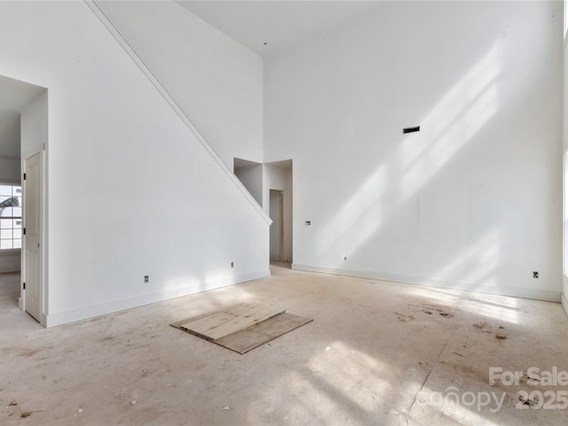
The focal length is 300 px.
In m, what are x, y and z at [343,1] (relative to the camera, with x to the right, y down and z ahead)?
(1.29, -4.59, 6.58)

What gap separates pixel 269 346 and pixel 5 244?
7905 millimetres

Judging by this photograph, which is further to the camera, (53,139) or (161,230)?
(161,230)

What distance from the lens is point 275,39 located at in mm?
7929

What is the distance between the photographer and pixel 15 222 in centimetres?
730

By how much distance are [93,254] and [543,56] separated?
756 cm

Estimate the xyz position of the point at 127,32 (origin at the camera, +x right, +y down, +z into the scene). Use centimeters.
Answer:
(-324, -372, 608)

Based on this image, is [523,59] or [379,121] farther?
[379,121]

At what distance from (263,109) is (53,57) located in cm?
574

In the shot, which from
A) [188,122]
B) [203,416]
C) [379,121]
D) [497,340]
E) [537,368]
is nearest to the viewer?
[203,416]

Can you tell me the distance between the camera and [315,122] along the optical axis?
7.64 m

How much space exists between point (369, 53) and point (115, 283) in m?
6.86

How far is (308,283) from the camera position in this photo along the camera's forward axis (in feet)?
20.4

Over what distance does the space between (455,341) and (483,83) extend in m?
4.68

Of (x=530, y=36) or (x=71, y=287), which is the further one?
(x=530, y=36)

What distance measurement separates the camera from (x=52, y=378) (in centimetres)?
241

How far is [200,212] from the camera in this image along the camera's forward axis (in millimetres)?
5350

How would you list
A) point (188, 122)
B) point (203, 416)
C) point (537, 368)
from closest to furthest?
point (203, 416) < point (537, 368) < point (188, 122)

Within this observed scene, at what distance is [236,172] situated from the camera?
9392mm

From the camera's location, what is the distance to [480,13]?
5602mm

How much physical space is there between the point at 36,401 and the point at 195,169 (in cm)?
382

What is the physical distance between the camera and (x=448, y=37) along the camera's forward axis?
593 cm

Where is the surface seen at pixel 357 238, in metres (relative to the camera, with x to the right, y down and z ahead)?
(1.68, 0.59, 6.95)
